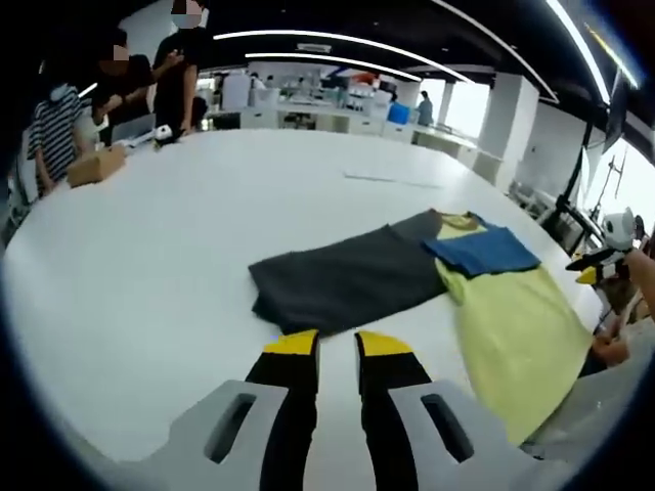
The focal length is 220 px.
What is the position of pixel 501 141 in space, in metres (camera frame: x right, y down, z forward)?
(3.065, -1.847, 2.815)

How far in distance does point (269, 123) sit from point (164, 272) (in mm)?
2220

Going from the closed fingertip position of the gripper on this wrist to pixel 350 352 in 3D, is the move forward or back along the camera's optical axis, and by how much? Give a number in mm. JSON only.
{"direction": "forward", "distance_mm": 57}

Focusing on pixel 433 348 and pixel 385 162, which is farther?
pixel 385 162

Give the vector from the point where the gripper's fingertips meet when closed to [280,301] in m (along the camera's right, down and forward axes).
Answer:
(-0.052, 0.008, 0.078)

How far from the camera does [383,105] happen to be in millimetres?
2146

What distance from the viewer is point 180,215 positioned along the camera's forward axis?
0.309 metres

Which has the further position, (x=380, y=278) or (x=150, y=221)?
(x=150, y=221)

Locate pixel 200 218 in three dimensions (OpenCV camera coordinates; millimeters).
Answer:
(-228, -39, 310)

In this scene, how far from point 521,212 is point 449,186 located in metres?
0.352

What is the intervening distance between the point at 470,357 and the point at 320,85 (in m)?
6.707

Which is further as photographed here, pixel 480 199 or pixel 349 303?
pixel 480 199

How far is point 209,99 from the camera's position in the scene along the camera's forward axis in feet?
5.428

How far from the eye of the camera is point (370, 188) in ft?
1.560

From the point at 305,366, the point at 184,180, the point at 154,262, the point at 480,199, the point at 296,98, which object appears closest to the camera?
the point at 305,366

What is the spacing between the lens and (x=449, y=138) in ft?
8.246

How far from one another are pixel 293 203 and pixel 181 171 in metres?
0.378

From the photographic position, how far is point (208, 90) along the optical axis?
1.598 m

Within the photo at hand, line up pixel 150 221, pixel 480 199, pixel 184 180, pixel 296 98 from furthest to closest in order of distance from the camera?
pixel 296 98
pixel 480 199
pixel 184 180
pixel 150 221

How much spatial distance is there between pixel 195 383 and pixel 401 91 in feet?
22.926

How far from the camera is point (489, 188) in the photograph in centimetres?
71.8

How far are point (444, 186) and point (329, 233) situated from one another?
0.461 m

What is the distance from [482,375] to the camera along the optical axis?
157 millimetres

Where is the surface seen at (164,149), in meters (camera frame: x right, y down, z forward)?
(-0.719, -0.382, 0.629)

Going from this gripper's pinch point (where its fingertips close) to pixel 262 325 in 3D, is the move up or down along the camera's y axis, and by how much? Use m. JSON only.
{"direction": "down", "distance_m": 0.031}

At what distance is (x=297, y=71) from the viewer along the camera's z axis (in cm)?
465.9

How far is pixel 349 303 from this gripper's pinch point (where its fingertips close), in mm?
99
